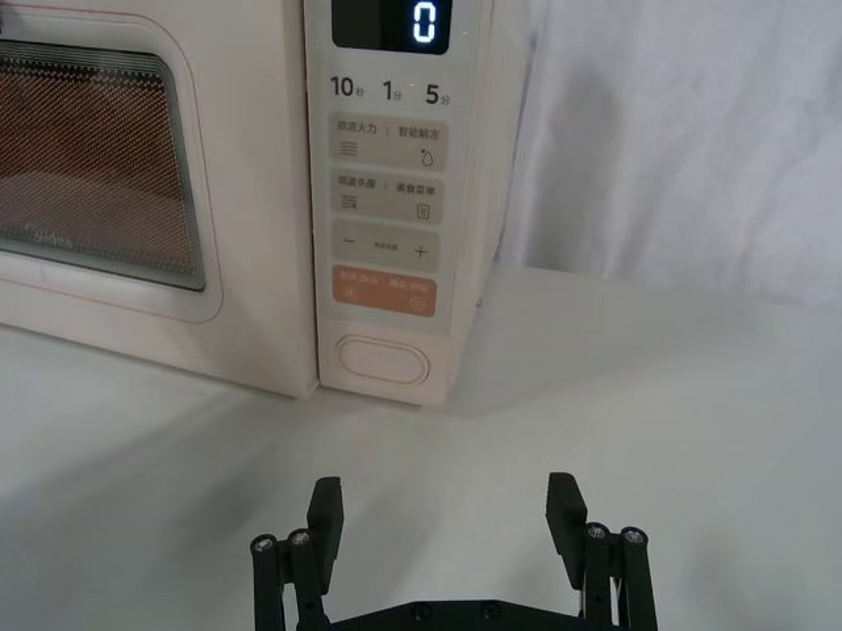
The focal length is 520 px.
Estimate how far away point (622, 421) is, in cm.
33.8
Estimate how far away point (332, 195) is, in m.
0.262
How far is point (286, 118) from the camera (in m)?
0.248
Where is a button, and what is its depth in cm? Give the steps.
Pixel: (383, 360)
Edges: (339, 353), (428, 368)
Size in pixels = sqrt((428 - 339)^2 + (368 - 353)^2) = 90 px
True size: about 5.5 cm
Depth = focal length * true size / size in pixels = 520 * 5.5 / 90 = 31.8 cm
